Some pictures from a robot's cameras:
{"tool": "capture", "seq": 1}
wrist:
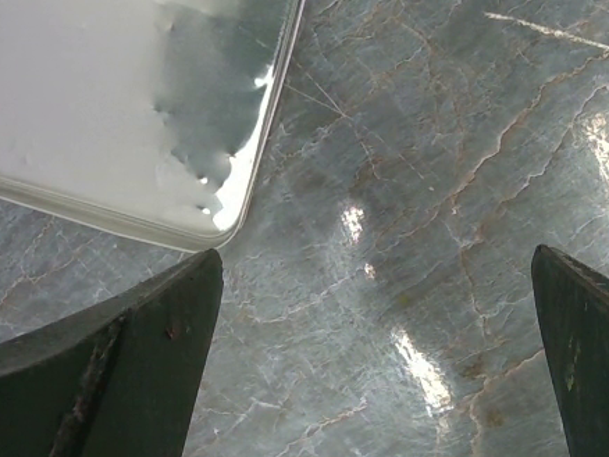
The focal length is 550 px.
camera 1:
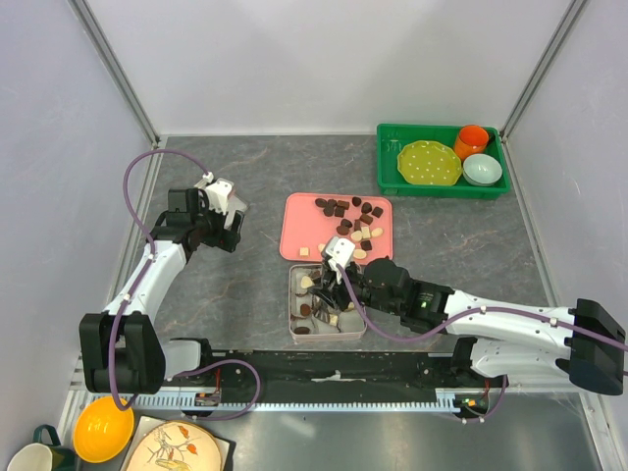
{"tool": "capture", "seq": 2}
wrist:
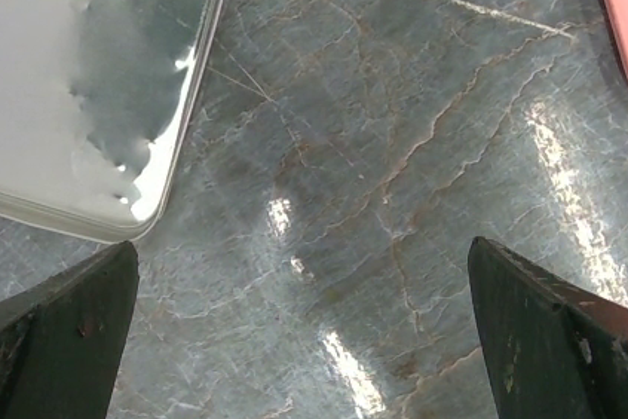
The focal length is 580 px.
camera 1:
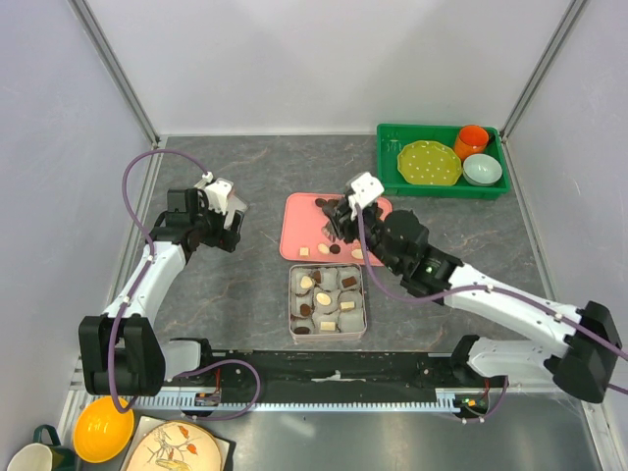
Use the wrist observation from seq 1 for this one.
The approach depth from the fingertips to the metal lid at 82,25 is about 133 millimetres.
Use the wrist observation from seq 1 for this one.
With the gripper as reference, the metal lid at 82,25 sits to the left.
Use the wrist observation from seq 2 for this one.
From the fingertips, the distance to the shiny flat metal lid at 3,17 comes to 185 millimetres.
